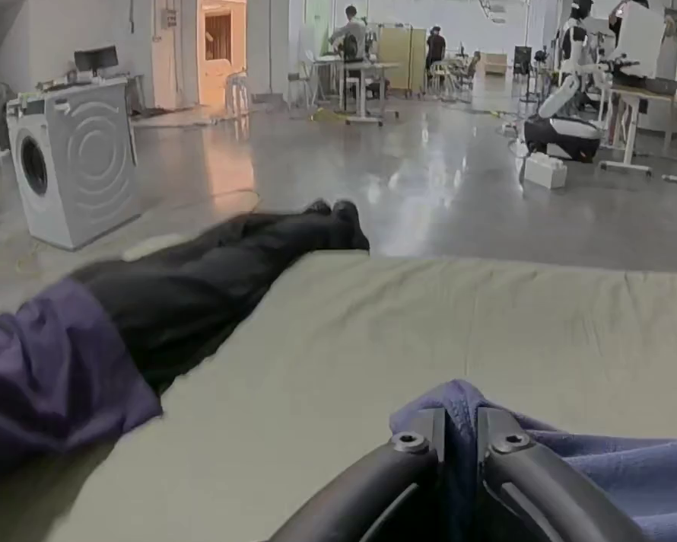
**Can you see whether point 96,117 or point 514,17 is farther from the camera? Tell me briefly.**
That would be point 514,17.

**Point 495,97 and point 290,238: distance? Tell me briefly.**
About 6.05 m apart.

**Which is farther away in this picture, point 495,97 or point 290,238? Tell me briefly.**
Point 495,97.

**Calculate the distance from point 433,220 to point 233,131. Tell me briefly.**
Around 3.61 m, point to point.

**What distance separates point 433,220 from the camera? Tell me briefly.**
It's 2.42 m away.

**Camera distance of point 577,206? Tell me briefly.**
It's roughly 2.47 m from the lens.

